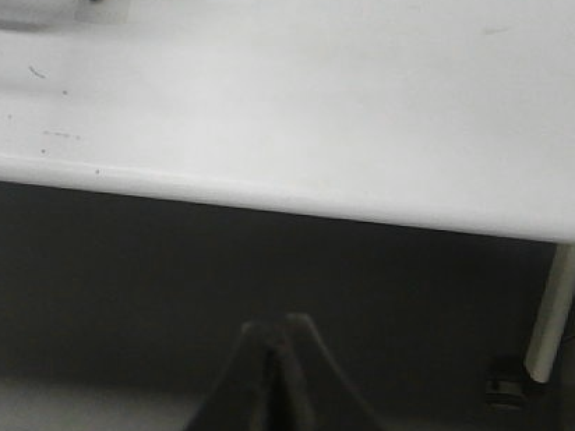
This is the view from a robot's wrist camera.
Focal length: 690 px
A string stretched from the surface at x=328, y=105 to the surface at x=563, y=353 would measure 29.2 inches.
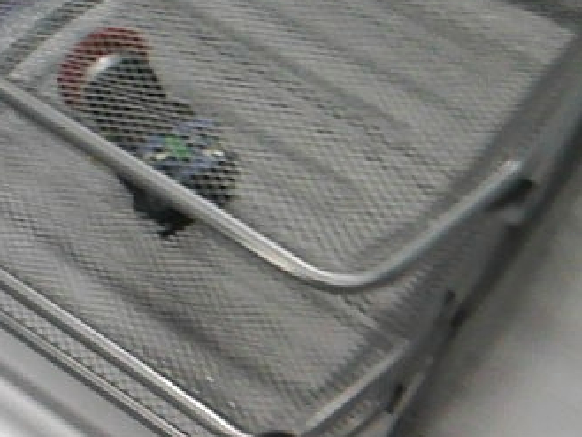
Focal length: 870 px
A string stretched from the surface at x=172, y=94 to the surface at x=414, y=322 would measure 4.7 inches.
